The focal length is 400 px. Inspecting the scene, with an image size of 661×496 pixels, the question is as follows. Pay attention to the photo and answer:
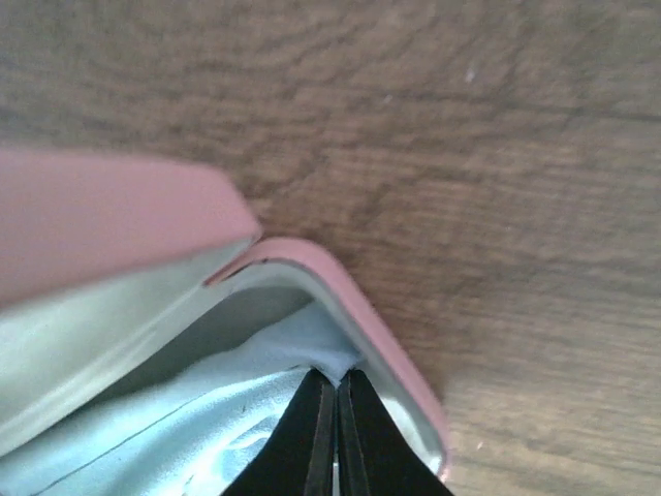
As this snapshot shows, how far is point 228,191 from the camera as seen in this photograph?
9.3 cm

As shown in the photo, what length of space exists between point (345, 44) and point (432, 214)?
4.0cm

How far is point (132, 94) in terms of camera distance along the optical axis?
0.091 meters

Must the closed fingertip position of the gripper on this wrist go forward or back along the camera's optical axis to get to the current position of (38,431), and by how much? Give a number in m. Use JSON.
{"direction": "forward", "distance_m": 0.020}

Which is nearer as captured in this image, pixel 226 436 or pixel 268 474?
pixel 268 474

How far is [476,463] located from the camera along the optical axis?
0.105 m

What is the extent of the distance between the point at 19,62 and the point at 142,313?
0.065 meters

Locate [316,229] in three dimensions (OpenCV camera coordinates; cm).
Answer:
(-0.3, -0.4, 9.4)

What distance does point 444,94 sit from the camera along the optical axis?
0.083 metres

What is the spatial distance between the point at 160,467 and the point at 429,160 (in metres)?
0.103

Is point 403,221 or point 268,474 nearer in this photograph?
point 268,474

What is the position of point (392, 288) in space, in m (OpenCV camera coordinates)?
(0.015, 0.010, 0.095)

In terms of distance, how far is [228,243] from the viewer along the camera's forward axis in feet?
0.285

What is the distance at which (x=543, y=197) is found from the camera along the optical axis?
0.279ft

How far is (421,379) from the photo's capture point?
10.0 centimetres

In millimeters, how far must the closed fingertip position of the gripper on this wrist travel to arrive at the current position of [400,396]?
17

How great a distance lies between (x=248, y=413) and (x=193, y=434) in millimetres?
17

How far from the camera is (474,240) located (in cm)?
8.9

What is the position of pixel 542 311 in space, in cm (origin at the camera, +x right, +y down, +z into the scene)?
(4.9, 1.5, 9.2)

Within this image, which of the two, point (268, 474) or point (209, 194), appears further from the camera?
point (209, 194)

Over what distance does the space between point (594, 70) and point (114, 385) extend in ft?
0.440

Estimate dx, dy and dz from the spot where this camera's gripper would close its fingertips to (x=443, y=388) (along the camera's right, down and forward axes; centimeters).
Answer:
(2.7, 0.1, 0.5)

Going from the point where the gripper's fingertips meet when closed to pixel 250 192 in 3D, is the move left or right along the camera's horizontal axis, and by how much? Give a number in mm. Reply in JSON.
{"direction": "left", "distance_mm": 20}

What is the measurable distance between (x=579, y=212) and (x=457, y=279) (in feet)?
0.096

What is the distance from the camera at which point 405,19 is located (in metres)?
0.080
